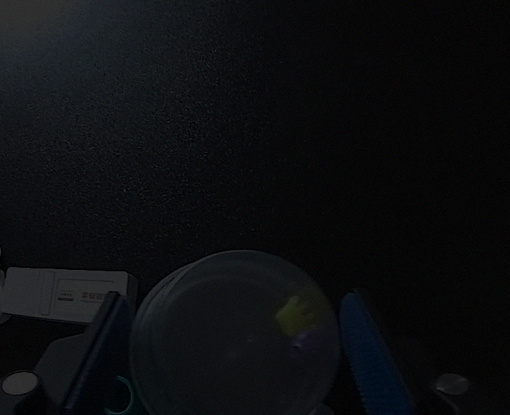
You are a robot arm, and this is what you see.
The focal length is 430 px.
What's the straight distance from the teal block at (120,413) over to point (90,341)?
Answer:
0.039 metres
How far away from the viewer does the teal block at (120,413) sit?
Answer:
0.115 metres
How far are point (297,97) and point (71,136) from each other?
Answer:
0.103 metres
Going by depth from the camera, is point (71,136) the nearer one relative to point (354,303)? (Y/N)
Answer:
N
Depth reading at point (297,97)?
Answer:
0.172 metres
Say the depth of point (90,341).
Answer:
0.092 metres
